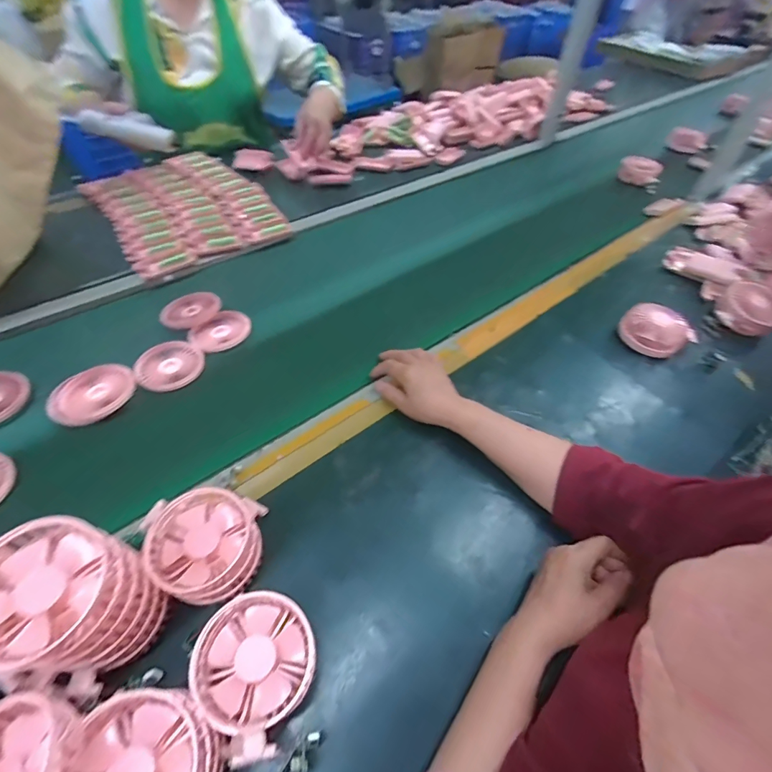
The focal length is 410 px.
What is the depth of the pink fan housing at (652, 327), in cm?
65.1
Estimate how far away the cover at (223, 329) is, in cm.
64.6
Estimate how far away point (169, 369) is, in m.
0.58
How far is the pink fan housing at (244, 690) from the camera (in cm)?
33.3
